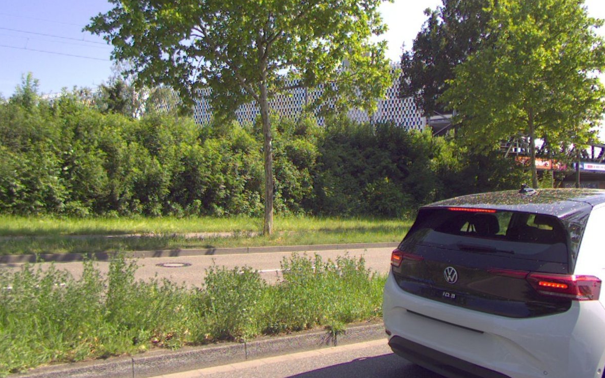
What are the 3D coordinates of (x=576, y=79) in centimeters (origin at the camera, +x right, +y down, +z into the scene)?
(1209, -467, 2315)

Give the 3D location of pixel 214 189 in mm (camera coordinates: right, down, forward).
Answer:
(-4613, 47, 25788)

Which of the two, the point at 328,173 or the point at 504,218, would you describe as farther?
the point at 328,173

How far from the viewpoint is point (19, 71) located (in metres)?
27.4

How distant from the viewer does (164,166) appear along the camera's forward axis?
24889 millimetres

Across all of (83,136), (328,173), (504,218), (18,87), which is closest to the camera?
(504,218)

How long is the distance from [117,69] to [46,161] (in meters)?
9.18

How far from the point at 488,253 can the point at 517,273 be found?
224 millimetres

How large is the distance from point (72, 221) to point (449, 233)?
18.1 m

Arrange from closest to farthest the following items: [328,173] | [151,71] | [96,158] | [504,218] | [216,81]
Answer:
[504,218] < [151,71] < [216,81] < [96,158] < [328,173]

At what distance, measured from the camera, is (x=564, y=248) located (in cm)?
312

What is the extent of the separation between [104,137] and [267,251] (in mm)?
16683

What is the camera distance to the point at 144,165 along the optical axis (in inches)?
959

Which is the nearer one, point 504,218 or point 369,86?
point 504,218

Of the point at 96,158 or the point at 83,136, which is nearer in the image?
the point at 96,158

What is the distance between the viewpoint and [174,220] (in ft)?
69.7

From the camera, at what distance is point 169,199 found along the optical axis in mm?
24610

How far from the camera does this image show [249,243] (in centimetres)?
1351

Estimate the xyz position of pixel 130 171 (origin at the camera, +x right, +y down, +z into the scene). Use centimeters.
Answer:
(-838, -80, 2395)

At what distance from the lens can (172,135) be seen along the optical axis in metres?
29.1

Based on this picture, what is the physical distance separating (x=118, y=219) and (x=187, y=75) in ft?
30.1

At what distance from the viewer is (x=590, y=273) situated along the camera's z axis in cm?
311

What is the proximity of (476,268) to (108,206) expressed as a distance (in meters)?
22.1
